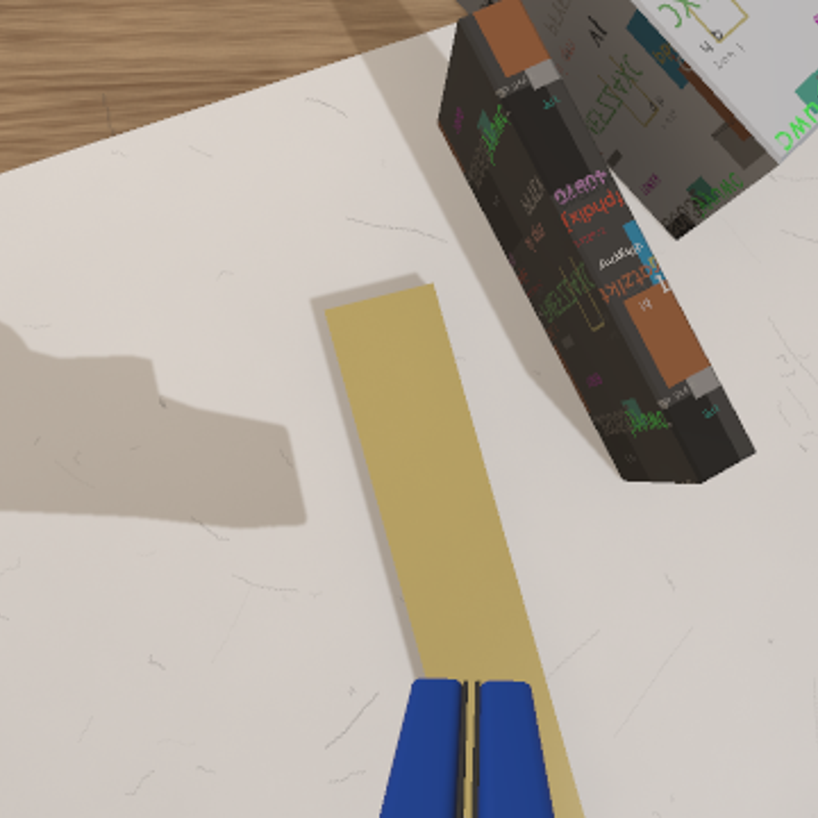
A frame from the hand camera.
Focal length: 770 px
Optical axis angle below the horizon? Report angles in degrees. 85 deg.
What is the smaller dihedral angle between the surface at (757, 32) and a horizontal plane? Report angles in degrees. 0 deg.
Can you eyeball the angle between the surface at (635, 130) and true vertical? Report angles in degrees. 0 deg.
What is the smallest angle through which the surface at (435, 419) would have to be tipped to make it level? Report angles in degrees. 0 deg.
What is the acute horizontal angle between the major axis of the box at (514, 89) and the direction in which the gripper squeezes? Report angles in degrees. 60 deg.
